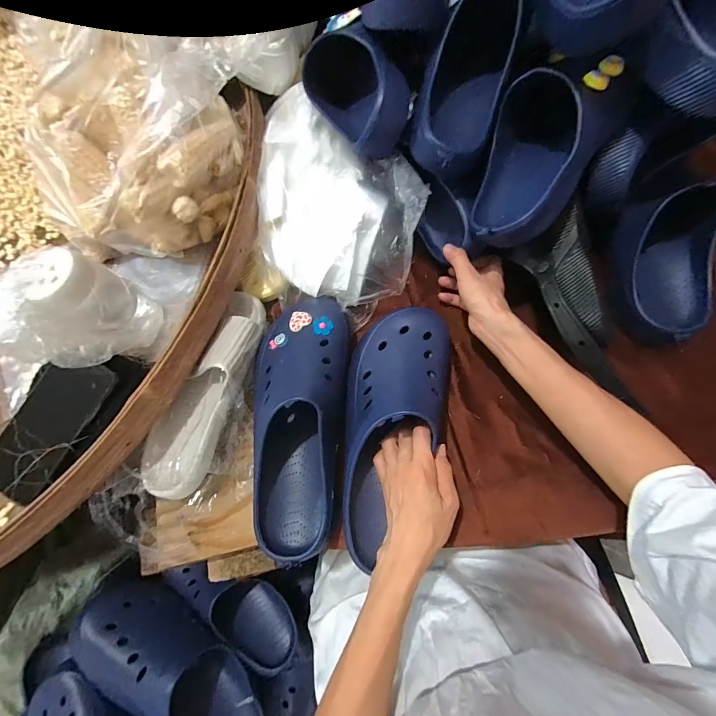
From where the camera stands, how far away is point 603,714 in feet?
0.790

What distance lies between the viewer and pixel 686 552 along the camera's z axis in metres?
0.259

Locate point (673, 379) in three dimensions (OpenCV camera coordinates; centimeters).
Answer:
(39.4, 2.7, 43.1)

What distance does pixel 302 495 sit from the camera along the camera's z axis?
1.328 ft

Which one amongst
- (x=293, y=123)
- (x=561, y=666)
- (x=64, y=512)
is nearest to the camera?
(x=561, y=666)

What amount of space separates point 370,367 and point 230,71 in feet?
1.207

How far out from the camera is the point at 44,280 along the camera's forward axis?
35.0 cm

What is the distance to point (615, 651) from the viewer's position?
0.386 metres

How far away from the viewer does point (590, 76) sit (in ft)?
1.127

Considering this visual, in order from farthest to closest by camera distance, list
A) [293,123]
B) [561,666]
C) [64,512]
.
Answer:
1. [293,123]
2. [64,512]
3. [561,666]

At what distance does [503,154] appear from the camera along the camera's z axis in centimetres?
41.0

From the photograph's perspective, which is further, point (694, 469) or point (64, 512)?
point (64, 512)

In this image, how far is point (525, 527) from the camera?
388 mm

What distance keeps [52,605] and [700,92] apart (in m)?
1.261

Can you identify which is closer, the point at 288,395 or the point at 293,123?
the point at 288,395

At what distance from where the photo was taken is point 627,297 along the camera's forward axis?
44.3 cm

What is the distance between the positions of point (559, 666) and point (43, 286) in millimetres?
592

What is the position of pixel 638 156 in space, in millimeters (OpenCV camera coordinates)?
(314, -226, 388)

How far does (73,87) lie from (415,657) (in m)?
0.719

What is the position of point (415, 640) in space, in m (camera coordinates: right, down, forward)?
(0.064, 0.312, 0.382)

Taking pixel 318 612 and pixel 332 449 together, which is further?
pixel 318 612

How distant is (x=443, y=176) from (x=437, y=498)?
1.202 feet

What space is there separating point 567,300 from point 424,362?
0.175 m
